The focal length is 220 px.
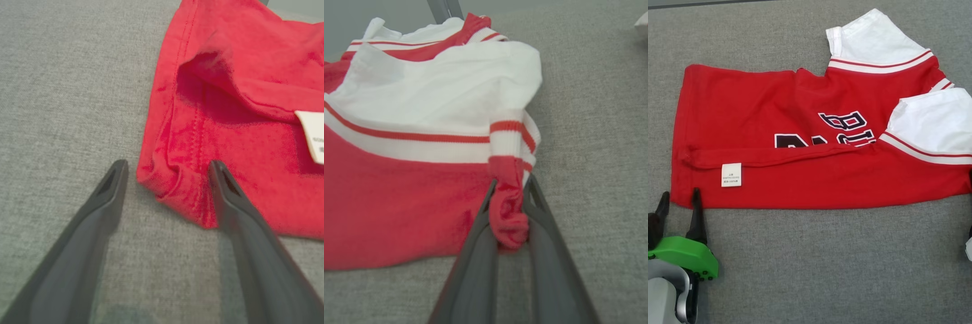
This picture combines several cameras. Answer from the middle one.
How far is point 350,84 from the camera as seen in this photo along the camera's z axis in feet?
0.52

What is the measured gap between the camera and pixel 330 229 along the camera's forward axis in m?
0.12

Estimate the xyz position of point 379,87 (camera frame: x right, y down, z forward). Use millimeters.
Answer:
(-74, -52, 160)

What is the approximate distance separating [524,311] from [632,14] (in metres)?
0.25

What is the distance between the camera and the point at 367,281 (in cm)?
10.4

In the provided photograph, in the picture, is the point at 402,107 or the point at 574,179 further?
the point at 402,107

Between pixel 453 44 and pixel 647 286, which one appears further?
pixel 453 44

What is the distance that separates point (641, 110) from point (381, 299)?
0.16m

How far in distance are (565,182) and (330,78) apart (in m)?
0.22

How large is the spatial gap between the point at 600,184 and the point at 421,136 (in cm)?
9.0

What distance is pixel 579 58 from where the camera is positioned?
15.9cm

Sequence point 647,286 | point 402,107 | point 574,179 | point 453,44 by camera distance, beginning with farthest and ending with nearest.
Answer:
point 453,44 > point 402,107 > point 574,179 > point 647,286

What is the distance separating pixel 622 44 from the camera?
0.519ft

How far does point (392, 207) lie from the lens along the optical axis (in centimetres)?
11.1

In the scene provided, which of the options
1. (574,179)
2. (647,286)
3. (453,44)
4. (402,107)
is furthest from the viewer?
(453,44)

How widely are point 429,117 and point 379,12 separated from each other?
626mm

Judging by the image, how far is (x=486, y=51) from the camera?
0.515 ft

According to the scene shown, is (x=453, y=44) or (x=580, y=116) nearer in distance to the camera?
(x=580, y=116)

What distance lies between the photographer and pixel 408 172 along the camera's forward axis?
0.380 feet

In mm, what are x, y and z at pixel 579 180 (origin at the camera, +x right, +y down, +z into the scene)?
(44, 9, 102)

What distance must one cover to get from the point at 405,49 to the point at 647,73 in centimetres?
20.0

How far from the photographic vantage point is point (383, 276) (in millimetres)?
103

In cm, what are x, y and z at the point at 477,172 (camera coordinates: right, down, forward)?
(-0.4, 0.5, 10.6)
